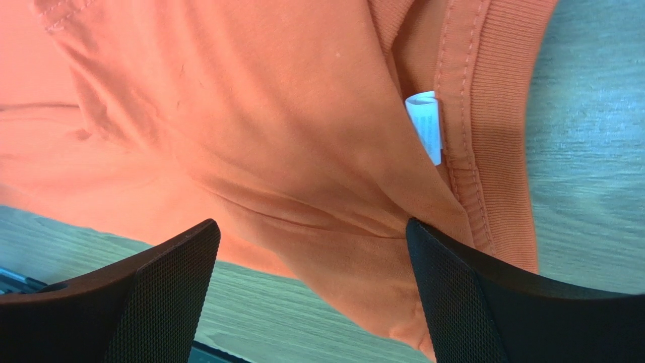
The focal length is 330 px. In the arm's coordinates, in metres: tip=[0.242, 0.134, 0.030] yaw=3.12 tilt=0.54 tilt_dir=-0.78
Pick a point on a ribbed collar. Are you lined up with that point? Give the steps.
Ribbed collar: at (472, 114)
Going straight down, the gripper lands at: (328, 207)
Gap right in the picture ~ 0.057 m
Gap up in the picture ~ 0.054 m
Picture right, in the arm's axes = (cos(yaw), sin(yaw)) = (cos(3.12), sin(3.12)) = (-1.000, 0.022)
Picture up, in the arm's axes = (-sin(yaw), cos(yaw)) = (-0.022, -1.000)
Move = gap right * picture right + gap up * picture up = 0.057 * (-1.000, 0.022) + 0.054 * (-0.022, -1.000) = (-0.058, -0.053) m
Target = tip + move = (0.242, 0.134) + (-0.058, -0.053) = (0.184, 0.081) m
Distance to move = sqrt((-0.058)**2 + (-0.053)**2) = 0.079 m
Lined up (within 0.02 m)? 0.079 >= 0.02, so no
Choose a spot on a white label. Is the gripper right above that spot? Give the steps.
White label: at (426, 125)
Going straight down, the gripper lands at: (328, 207)
Gap right in the picture ~ 0.041 m
Gap up in the picture ~ 0.049 m
Picture right, in the arm's axes = (cos(yaw), sin(yaw)) = (cos(3.12), sin(3.12)) = (-1.000, 0.022)
Picture up, in the arm's axes = (-sin(yaw), cos(yaw)) = (-0.022, -1.000)
Move = gap right * picture right + gap up * picture up = 0.041 * (-1.000, 0.022) + 0.049 * (-0.022, -1.000) = (-0.042, -0.048) m
Target = tip + move = (0.242, 0.134) + (-0.042, -0.048) = (0.200, 0.086) m
Distance to move = sqrt((-0.042)**2 + (-0.048)**2) = 0.064 m
Lined up (within 0.02 m)? 0.064 >= 0.02, so no
